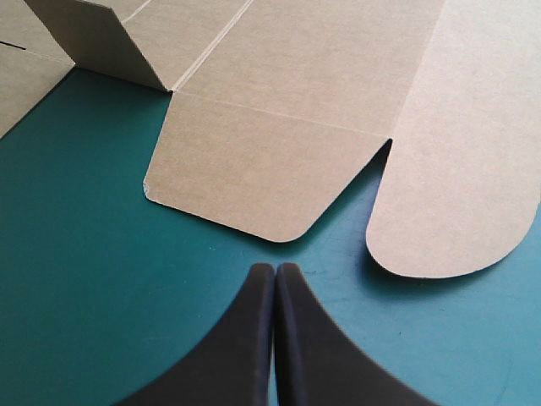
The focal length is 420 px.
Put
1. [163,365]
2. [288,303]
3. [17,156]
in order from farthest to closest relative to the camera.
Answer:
[17,156] → [163,365] → [288,303]

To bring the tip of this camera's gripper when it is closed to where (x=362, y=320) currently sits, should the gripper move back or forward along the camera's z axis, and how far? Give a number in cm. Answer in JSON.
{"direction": "forward", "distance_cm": 10.9}

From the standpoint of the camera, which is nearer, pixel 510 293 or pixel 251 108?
pixel 510 293

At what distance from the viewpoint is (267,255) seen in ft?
0.848

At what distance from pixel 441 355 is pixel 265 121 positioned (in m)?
0.195

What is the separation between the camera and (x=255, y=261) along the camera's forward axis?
10.11 inches

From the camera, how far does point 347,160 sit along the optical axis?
0.294m

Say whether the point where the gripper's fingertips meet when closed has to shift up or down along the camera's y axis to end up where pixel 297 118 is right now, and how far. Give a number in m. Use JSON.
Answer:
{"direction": "up", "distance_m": 0.082}

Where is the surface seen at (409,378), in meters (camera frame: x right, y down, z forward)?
(0.071, 0.099, 0.214)

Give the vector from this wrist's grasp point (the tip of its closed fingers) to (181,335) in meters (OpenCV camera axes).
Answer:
(-0.050, 0.052, 0.111)

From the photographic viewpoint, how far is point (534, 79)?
334 mm

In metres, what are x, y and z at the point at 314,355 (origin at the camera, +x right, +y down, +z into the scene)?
(0.008, 0.031, 0.074)

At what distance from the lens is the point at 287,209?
0.274m

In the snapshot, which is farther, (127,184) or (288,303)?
(127,184)

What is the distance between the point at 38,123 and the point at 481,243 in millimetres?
333

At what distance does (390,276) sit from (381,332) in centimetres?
3.4

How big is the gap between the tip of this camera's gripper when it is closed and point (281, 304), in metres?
0.027

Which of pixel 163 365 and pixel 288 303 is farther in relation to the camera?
pixel 163 365

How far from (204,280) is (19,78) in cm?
26.4

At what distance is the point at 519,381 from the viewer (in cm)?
21.0

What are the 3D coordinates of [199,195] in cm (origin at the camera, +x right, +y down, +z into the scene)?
(-4.7, 0.9, 28.4)

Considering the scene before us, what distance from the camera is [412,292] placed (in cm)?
24.0

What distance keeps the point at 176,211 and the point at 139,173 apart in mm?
45

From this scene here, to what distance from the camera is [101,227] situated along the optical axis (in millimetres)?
279

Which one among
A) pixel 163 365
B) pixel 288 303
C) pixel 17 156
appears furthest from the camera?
pixel 17 156

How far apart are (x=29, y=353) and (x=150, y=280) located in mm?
73

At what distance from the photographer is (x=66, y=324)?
0.790 ft
